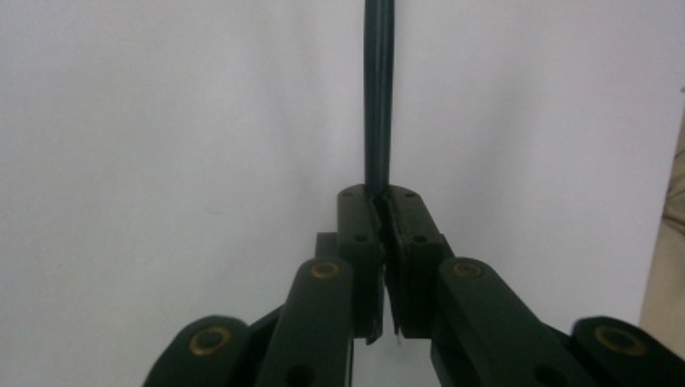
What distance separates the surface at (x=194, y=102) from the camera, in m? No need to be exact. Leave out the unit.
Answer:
0.13
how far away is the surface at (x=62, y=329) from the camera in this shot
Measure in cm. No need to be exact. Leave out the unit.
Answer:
11
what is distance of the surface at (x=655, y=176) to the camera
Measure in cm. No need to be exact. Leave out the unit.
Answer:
15
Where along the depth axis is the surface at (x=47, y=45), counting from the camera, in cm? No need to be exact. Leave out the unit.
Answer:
12
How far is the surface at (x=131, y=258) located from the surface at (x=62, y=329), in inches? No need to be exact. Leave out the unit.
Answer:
1
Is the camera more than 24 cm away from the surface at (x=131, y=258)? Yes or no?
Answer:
No
